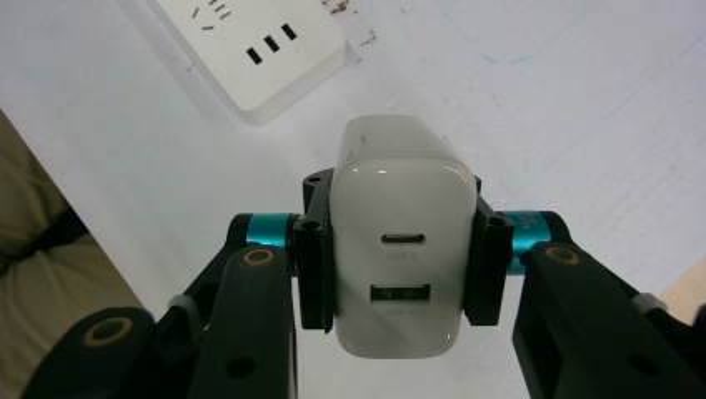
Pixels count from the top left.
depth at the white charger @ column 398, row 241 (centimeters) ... 8.4
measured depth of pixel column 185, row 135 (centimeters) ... 25.5
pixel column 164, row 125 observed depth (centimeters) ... 25.5
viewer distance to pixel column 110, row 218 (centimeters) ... 24.7
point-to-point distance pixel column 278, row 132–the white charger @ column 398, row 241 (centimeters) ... 19.4
